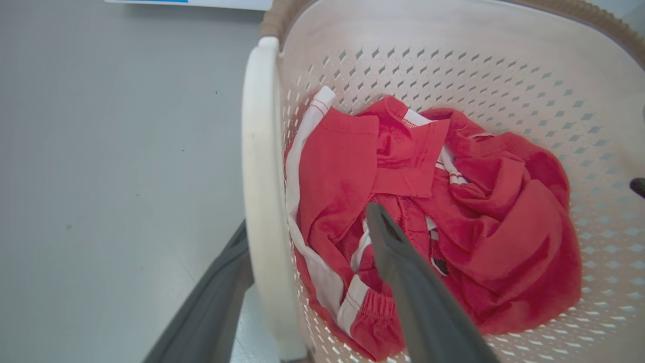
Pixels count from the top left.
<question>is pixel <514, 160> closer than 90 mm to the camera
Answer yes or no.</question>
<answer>no</answer>
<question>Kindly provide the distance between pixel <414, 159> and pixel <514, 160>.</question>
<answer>~77 mm</answer>
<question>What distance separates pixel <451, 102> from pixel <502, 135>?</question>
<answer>~51 mm</answer>
